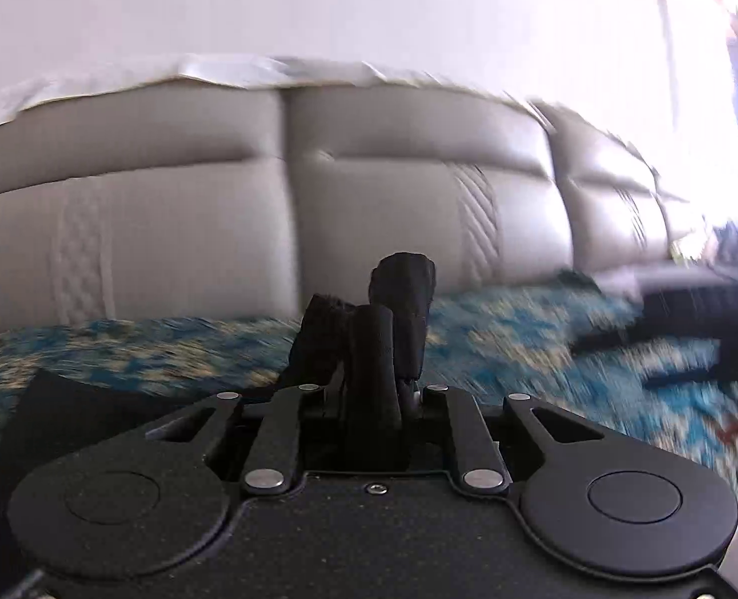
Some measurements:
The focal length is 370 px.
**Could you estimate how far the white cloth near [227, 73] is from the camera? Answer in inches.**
19.9in

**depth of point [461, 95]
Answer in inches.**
26.4in

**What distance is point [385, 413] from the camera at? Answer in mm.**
93mm

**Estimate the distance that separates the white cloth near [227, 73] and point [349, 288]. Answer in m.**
0.417m

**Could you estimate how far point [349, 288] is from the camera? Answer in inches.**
22.5in

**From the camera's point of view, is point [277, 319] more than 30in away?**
no

